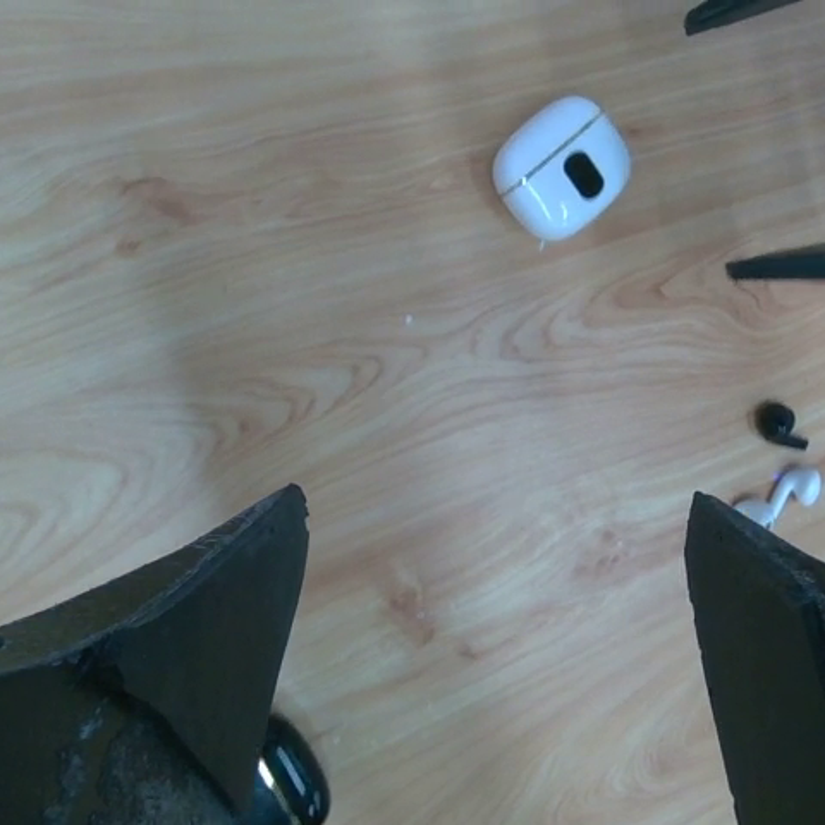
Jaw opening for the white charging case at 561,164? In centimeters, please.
5.3 centimeters
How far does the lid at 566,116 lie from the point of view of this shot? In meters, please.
0.282 meters
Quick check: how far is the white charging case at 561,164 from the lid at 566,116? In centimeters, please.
1.9 centimeters
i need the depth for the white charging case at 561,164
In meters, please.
0.282 meters
